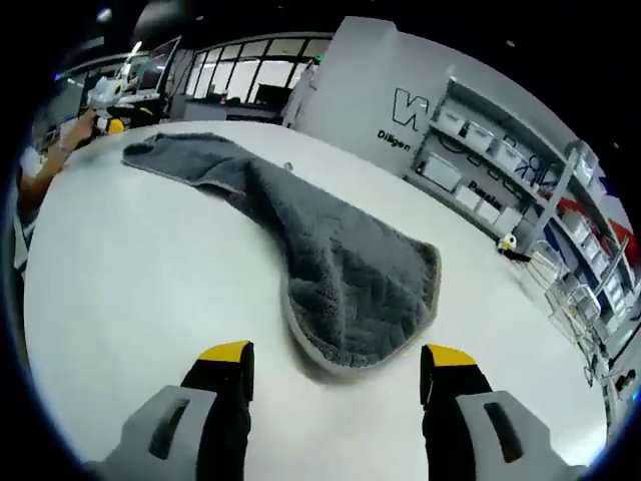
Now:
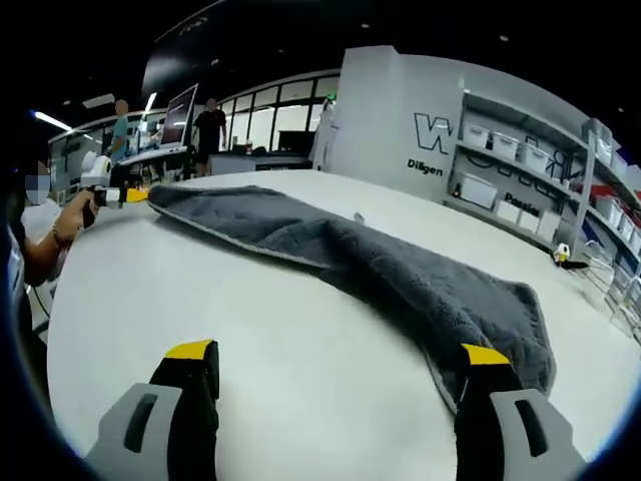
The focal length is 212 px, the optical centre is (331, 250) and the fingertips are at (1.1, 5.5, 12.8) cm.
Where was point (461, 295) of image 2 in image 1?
[348, 235]
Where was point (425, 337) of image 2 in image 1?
[290, 254]
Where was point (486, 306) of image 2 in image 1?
[372, 249]
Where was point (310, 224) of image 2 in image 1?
[238, 161]
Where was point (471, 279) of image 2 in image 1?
[371, 228]
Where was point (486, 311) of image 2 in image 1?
[369, 252]
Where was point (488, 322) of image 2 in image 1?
[353, 254]
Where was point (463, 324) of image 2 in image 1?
[318, 246]
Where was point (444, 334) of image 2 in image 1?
[298, 253]
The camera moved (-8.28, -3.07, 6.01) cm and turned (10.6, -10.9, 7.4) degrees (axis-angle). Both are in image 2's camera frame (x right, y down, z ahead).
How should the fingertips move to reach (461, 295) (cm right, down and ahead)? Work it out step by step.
Match in image 1: (348, 235)
Lens distortion: too large to triangulate
Estimated depth ≈ 22.3 cm
Right of the camera ≈ 16.1 cm
Down from the camera ≈ 5.5 cm
Offset = (right, down, depth) − fingertips = (16.1, 5.5, 22.3) − (1.1, 5.5, 12.8) = (15.0, 0.0, 9.5) cm
If I closed now, would that point be between the fingertips? no
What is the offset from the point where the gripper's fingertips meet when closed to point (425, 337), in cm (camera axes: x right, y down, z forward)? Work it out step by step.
Match in image 1: (290, 254)
Lens distortion: too large to triangulate
Estimated depth ≈ 16.7 cm
Right of the camera ≈ 8.5 cm
Down from the camera ≈ 7.9 cm
Offset = (right, down, depth) − fingertips = (8.5, 7.9, 16.7) − (1.1, 5.5, 12.8) = (7.4, 2.4, 3.9) cm
If I closed now, would that point be between the fingertips? no
